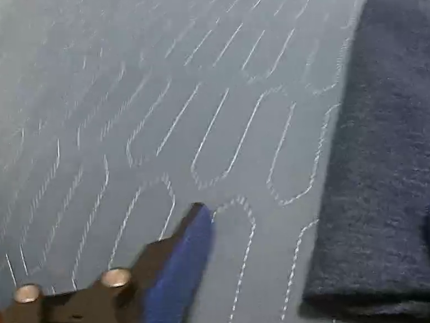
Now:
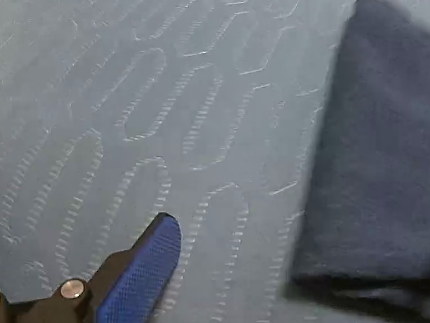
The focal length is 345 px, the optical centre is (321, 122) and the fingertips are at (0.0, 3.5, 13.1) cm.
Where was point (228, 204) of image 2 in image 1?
[235, 220]
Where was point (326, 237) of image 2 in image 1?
[337, 249]
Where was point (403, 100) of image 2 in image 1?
[425, 83]
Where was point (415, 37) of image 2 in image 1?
out of view
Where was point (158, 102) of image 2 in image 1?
[162, 122]
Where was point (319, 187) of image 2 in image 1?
[332, 192]
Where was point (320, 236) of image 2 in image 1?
[330, 249]
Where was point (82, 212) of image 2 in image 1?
[91, 239]
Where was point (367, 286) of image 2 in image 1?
[387, 301]
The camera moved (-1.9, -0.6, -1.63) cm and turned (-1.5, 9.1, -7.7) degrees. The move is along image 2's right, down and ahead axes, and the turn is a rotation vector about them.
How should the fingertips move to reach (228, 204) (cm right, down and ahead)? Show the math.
Match in image 1: (235, 220)
Lens distortion: small
With the camera's turn undone = (235, 220) rotated by (1.5, -9.1, 7.7) degrees = (162, 199)
Disparity in x = 162 - 228 = -66 px
Pixels from centre = 162 - 321 = -159 px
Depth = (focal length * move right - pixels from centre * move ahead) / disparity = (345 * (-1.9) - (-159) * (-1.63)) / (-66) = (-655.5 - 259.17) / (-66) = -914.67 / (-66) = 13.9 cm
Right of the camera: about -4.0 cm
Down from the camera: about 3.5 cm
From the fingertips = (right, down, depth) - fingertips = (-4.0, 3.5, 13.9) - (0.0, 3.5, 13.1) = (-4.0, 0.0, 0.8) cm
Is that point where the fingertips would close? maybe
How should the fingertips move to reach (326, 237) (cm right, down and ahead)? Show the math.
Match in image 1: (337, 249)
Lens distortion: small
With the camera's turn undone = (337, 249) rotated by (1.5, -9.1, 7.7) degrees = (266, 237)
Disparity in x = 266 - 326 = -60 px
Pixels from centre = 266 - 321 = -55 px
Depth = (focal length * move right - pixels from centre * move ahead) / disparity = (345 * (-1.9) - (-55) * (-1.63)) / (-60) = (-655.5 - 89.65) / (-60) = -745.15 / (-60) = 12.4 cm
Right of the camera: about 0.2 cm
Down from the camera: about 4.3 cm
From the fingertips = (right, down, depth) - fingertips = (0.2, 4.3, 12.4) - (0.0, 3.5, 13.1) = (0.2, 0.8, -0.7) cm
Is that point where the fingertips would close? yes
